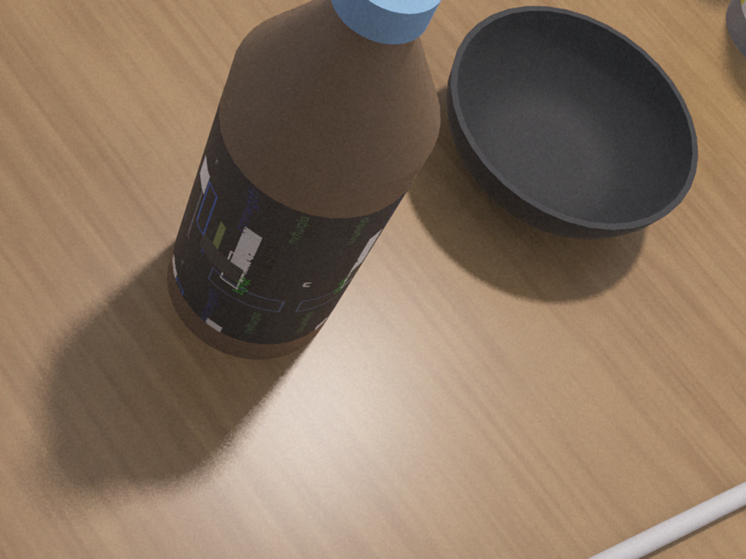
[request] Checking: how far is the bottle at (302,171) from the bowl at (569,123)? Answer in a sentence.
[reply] A string stretched from the bottle at (302,171) to the bowl at (569,123) would measure 25.5 cm.
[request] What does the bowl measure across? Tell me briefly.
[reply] The bowl is approximately 12.1 cm in width.
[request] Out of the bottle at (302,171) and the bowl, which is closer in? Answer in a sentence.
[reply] Looking at the bottle at (302,171) and the bowl, what sits nearer the lens is the bottle.
